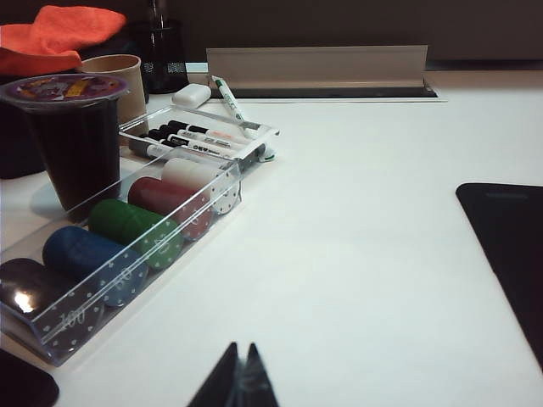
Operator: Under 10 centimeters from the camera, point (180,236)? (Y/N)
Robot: N
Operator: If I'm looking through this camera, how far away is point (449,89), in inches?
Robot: 23.9
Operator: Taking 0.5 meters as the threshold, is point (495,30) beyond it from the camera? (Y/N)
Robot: Y
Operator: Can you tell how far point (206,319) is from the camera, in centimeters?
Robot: 25.8
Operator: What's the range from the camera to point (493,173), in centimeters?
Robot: 40.2
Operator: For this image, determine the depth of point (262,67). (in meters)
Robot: 0.653
